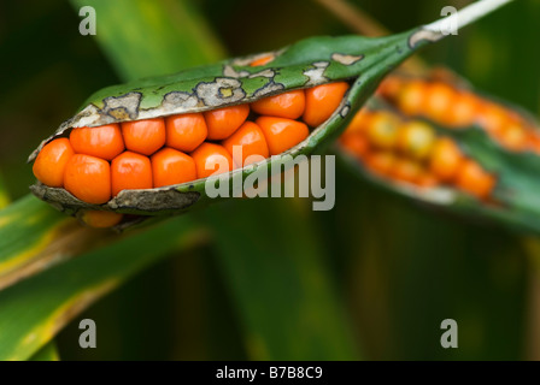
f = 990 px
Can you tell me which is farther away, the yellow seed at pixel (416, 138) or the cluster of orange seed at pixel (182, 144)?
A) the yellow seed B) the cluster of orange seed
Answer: A
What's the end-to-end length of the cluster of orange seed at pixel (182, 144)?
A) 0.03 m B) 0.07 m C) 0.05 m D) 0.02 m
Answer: C
